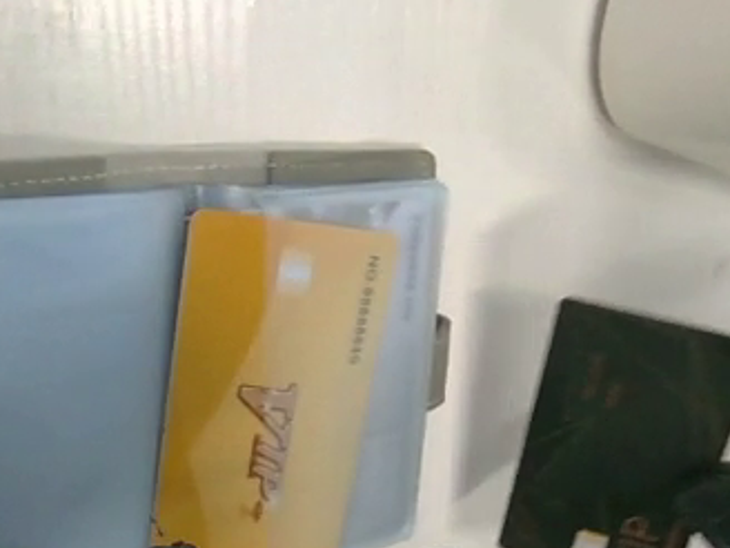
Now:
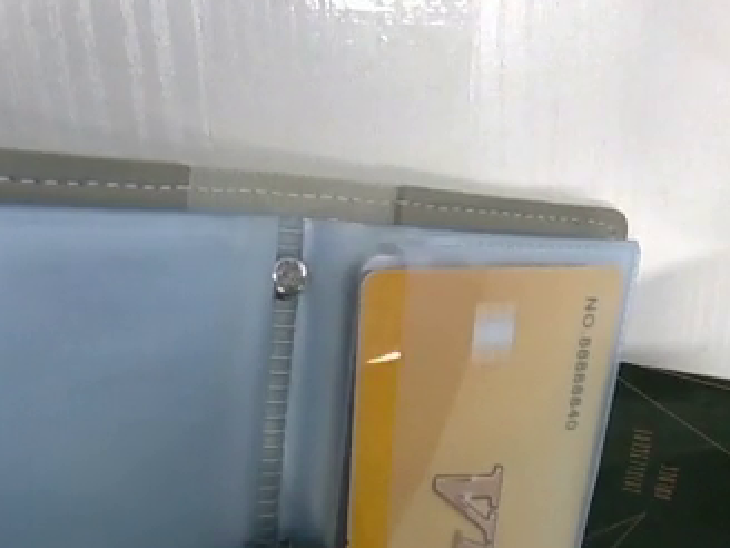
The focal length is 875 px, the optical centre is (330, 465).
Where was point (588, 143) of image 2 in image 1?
[468, 92]
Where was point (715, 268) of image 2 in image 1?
[536, 196]
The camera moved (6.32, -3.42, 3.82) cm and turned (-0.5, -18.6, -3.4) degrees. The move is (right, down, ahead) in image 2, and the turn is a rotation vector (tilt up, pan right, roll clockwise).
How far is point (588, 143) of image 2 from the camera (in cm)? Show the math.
In image 1: (468, 92)
Lens distortion: small
Without the rotation = (468, 92) rotated by (0.5, 18.6, 3.4) degrees = (814, 57)
Disparity in x = 814 - 588 = 226 px
Pixels from centre = 814 - 330 = 484 px
Depth = (focal length × move right - pixels from centre × move ahead) / disparity = (875 × 6.32 - 484 × 3.82) / 226 = (5530 - 1848.88) / 226 = 3681.12 / 226 = 16.3 cm
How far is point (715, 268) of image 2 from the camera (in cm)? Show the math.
In image 1: (536, 196)
Lens distortion: small
Without the rotation = (536, 196) rotated by (0.5, 18.6, 3.4) degrees = (894, 171)
Disparity in x = 894 - 715 = 179 px
Pixels from centre = 894 - 330 = 564 px
Depth = (focal length × move right - pixels from centre × move ahead) / disparity = (875 × 6.32 - 564 × 3.82) / 179 = (5530 - 2154.48) / 179 = 3375.52 / 179 = 18.9 cm
